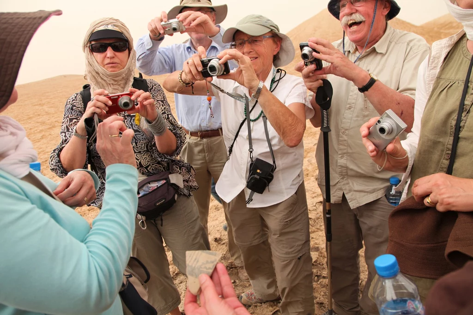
<question>Guess how far the wide-brim sun hat at (x=260, y=29) is from the lens. No need to be exact.</question>
<answer>2.0 m</answer>
<question>Camera distance of the eyeglasses at (x=250, y=41)? No need to be exact.</question>
<answer>2.1 m</answer>
<question>Which is nearer in depth, the khaki trousers at (x=204, y=171) or pixel (x=78, y=142)?</question>
<answer>Pixel (x=78, y=142)</answer>
<question>Pixel (x=150, y=177) and pixel (x=198, y=106): which is further from the camera?</question>
<answer>Pixel (x=198, y=106)</answer>
